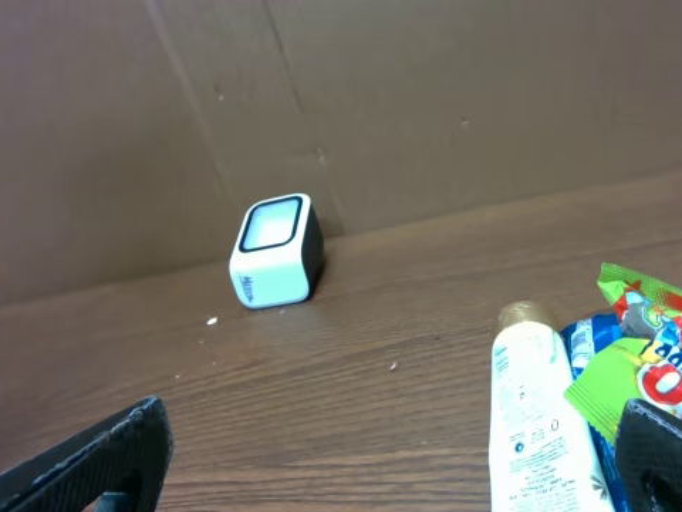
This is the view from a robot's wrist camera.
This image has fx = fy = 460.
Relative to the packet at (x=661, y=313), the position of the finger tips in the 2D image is lower.
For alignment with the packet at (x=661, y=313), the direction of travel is right.
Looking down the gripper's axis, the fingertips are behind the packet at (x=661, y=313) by 16 cm.
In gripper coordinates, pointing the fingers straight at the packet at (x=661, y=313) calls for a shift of 16 cm to the right and 7 cm down.
